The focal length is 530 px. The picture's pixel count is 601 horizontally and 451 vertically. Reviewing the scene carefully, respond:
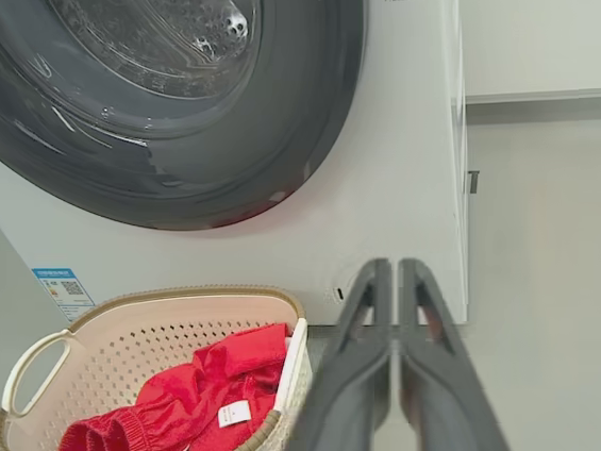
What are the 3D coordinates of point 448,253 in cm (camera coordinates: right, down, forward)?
(15.6, 3.1, 54.0)

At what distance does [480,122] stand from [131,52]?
0.768 m

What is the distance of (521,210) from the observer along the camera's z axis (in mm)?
803

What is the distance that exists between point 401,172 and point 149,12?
281 millimetres

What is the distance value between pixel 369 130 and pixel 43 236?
427 mm

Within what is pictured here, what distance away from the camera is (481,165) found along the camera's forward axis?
937 millimetres

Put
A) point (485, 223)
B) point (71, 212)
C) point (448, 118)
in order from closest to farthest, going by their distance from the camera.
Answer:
point (448, 118) → point (71, 212) → point (485, 223)

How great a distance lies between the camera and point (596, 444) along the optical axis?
1.541 ft

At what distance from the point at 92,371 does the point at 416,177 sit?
40.7 centimetres

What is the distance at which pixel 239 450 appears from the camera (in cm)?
40.7

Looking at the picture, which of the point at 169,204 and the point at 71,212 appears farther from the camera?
the point at 71,212

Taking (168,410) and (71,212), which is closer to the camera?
(168,410)

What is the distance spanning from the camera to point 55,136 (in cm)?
55.3

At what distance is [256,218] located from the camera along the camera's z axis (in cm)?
56.7

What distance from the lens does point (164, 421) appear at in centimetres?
47.6

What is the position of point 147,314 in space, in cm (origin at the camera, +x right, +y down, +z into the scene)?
(-17.0, 10.1, 61.4)

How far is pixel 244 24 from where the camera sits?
1.587 feet

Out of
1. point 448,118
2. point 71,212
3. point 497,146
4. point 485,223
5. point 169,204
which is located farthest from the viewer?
point 497,146

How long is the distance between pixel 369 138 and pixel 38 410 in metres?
0.405

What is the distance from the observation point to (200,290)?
59.1cm

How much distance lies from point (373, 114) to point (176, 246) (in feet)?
0.946

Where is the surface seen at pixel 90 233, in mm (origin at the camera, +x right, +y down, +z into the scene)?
(-241, 10, 643)
